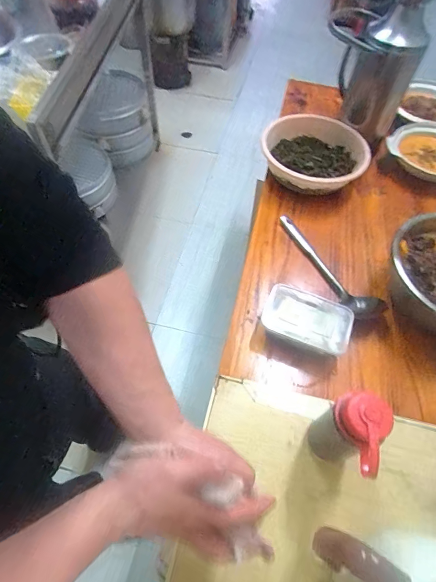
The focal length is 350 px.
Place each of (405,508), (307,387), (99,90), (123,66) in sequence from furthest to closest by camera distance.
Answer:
(123,66) > (99,90) > (307,387) > (405,508)

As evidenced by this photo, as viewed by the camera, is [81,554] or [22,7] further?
[22,7]

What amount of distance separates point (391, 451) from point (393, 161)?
86.3 centimetres

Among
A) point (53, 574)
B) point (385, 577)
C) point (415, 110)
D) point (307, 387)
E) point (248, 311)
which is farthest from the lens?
point (415, 110)

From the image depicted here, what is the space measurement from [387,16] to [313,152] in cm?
35.2

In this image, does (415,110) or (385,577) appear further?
(415,110)

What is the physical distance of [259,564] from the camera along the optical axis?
482 mm

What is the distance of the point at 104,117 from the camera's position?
162.4cm

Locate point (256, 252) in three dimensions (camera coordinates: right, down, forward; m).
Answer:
(0.095, -0.095, 0.859)

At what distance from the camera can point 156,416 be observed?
360 millimetres

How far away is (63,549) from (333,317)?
0.55 m

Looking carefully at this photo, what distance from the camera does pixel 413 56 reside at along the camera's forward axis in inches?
43.62

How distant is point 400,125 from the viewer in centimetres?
114.4

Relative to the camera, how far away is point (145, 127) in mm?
1709

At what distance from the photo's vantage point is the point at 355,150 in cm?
98.5

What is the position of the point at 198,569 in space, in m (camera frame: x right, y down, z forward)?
(-0.028, 0.398, 0.499)

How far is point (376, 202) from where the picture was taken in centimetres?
91.2

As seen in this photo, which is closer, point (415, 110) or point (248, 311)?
point (248, 311)

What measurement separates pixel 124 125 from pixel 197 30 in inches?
50.47

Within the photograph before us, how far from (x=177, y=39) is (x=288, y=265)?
6.923 feet

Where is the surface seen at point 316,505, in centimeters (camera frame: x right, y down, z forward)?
(14.1, 30.8, 50.2)

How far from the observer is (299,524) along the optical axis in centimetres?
48.9

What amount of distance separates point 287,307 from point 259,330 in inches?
3.13
